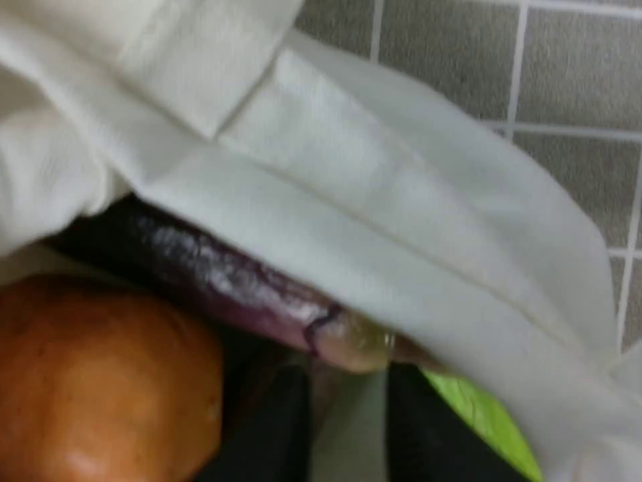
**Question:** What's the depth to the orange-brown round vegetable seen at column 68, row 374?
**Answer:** 127mm

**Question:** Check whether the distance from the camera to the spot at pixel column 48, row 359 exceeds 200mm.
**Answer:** No

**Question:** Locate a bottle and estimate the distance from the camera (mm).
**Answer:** Bottle not found

